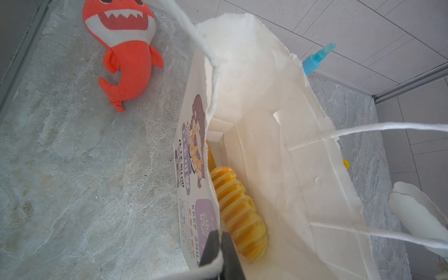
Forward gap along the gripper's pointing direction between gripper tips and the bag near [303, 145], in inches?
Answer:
3.8 inches
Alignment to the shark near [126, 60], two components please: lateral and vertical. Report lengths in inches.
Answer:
6.7 inches to the left; 3.7 inches up
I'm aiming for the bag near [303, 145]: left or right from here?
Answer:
right
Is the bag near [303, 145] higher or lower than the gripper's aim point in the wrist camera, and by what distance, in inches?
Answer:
0.4 inches up
